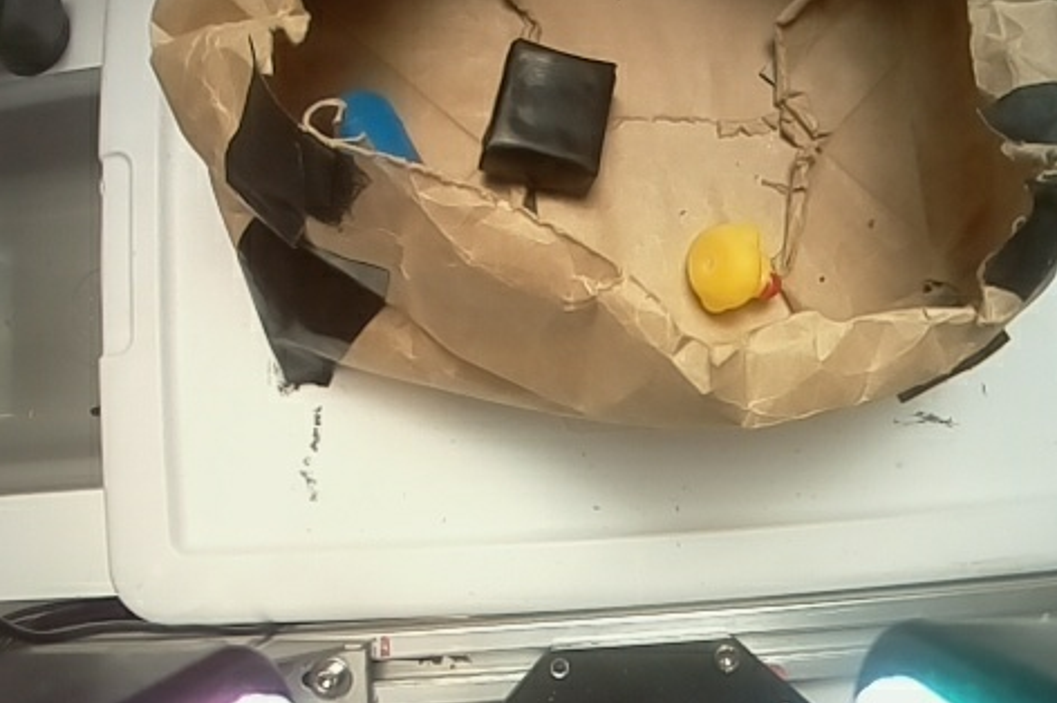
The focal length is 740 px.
Input: Return the name of the smaller real object: the yellow duck or the pouch.
A. the yellow duck B. the pouch
Output: A
Input: Picture-wise, is the yellow duck up or down from the pouch?
A. up B. down
Output: B
Input: In terms of the image's left and right, which way does the yellow duck go to reach the pouch?
A. left B. right
Output: A
